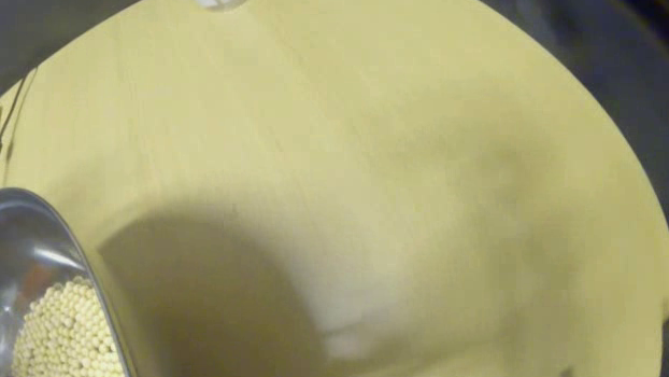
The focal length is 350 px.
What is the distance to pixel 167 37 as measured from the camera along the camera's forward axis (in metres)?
0.376

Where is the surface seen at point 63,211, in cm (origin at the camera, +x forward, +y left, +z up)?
(28.5, 28.2, -1.2)

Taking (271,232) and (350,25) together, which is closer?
(271,232)

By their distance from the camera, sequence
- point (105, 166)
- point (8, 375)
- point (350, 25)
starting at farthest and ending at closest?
point (350, 25) > point (105, 166) > point (8, 375)

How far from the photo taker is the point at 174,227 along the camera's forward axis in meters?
0.255

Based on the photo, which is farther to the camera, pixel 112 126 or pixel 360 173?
pixel 112 126

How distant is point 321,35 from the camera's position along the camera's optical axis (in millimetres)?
330

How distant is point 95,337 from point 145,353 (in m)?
0.099

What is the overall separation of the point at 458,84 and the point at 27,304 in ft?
1.312

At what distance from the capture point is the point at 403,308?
0.688 ft

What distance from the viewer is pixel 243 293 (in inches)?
8.86

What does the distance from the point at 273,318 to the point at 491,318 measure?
0.152 metres

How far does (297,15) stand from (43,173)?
0.371m

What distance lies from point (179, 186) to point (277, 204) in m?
0.093

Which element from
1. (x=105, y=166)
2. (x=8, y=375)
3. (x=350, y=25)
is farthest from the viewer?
(x=350, y=25)

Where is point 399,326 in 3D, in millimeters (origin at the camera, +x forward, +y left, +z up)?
(205, -47, -95)

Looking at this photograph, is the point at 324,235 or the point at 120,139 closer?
the point at 324,235

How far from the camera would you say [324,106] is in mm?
287

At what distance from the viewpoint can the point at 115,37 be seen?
0.411 metres

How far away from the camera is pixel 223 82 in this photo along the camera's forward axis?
318 mm

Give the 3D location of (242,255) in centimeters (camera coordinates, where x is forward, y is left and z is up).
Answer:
(23.8, 6.6, -5.4)

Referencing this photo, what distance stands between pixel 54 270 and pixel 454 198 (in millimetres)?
279

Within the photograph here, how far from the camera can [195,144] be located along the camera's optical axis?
0.289 m
